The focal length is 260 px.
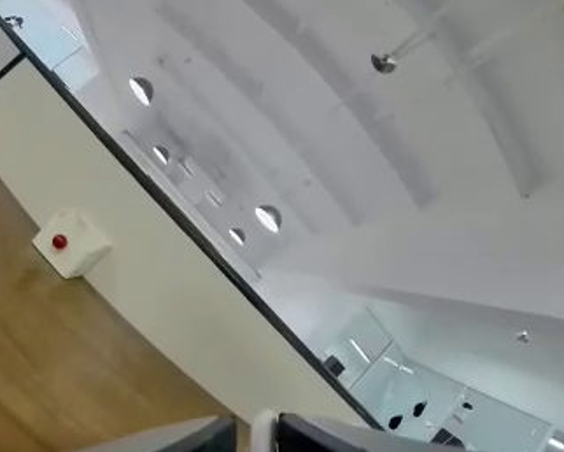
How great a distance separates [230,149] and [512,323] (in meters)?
4.706

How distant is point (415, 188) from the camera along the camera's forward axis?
11.345 feet

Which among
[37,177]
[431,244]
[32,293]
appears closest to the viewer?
[32,293]

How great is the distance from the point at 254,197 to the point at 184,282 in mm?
4585

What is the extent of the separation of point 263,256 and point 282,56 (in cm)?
342.4

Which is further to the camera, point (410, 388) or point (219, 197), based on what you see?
point (219, 197)

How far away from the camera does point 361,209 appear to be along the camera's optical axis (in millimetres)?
4299

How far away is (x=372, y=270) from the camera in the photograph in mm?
3373

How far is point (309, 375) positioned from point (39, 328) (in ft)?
2.160

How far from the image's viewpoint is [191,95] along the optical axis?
14.627ft

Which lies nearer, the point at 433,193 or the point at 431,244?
the point at 431,244

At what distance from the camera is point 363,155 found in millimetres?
3709

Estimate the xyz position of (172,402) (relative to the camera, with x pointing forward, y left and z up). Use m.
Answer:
(0.399, 0.208, -0.324)

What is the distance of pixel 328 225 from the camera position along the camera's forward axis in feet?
15.656

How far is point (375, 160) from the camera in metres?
3.624

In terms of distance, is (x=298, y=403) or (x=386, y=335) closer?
(x=298, y=403)

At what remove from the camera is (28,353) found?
0.687 feet

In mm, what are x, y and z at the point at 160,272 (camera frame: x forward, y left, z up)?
(585, 289, -102)

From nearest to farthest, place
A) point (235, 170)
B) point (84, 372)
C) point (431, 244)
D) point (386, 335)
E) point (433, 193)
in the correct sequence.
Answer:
point (84, 372) < point (431, 244) < point (433, 193) < point (386, 335) < point (235, 170)

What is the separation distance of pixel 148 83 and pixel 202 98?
3.183 feet

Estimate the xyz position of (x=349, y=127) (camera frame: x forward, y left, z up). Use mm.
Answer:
(3567, -897, 1347)

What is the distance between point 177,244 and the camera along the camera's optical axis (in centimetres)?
60.5

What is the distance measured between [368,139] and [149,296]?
352.5 centimetres
